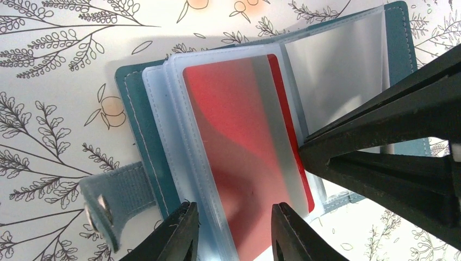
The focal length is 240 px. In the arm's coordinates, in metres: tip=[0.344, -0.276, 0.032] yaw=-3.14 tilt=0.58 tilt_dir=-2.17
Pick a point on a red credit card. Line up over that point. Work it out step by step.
Red credit card: at (236, 89)
Where the gripper would land: (233, 212)
Offset right in the picture ~ 0.003 m
Offset up in the picture ~ 0.053 m
Picture right, in the arm's axes = (cos(yaw), sin(yaw)) = (cos(-3.14), sin(-3.14)) = (-1.000, -0.002)
Picture up, in the arm's axes = (-sin(yaw), cos(yaw)) = (0.002, -1.000)
Move = offset right * picture right + offset up * picture up = 0.003 * (-1.000, -0.002) + 0.053 * (0.002, -1.000) = (-0.003, -0.053) m
New position = tip + move = (0.344, -0.276) + (-0.003, -0.053) = (0.341, -0.329) m
Length of the move = sqrt((-0.003)**2 + (-0.053)**2) = 0.053 m
Lined up before moving (within 0.02 m)? 0.053 >= 0.02, so no
